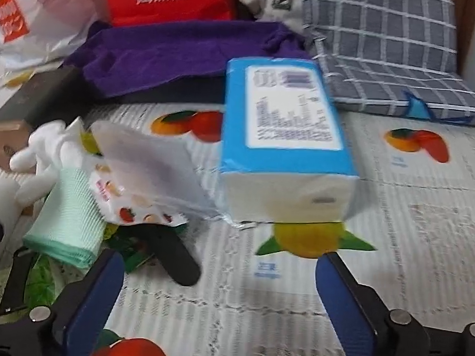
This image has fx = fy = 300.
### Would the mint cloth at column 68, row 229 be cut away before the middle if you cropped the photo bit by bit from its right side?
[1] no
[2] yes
1

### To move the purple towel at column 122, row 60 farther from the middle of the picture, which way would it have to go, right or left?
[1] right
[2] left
2

